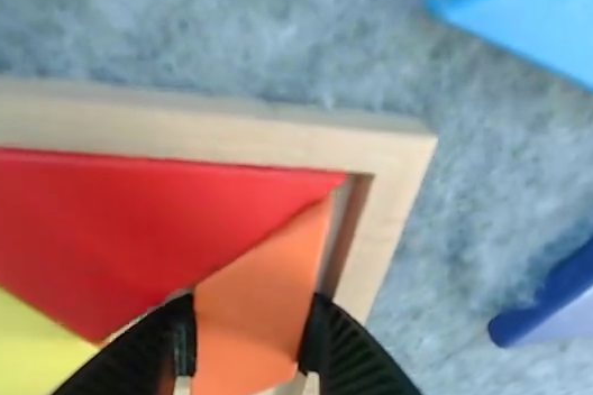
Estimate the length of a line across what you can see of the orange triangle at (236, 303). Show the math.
True size ≈ 2.6 cm
Opposite edges: (194, 294), (306, 318)
Size in the image = √((306 − 194)² + (318 − 294)²) = 115 px
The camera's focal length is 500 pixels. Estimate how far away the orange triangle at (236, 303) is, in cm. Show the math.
Depth = focal length × true size ÷ size in the image = 500 × 2.6 ÷ 115 = 11.3 cm
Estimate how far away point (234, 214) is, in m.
0.097
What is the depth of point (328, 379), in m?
0.095
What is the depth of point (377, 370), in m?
0.096
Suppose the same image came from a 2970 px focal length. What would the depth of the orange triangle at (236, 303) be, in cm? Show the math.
Depth = focal length × true size ÷ size in the image = 2970 × 2.6 ÷ 115 = 67.1 cm
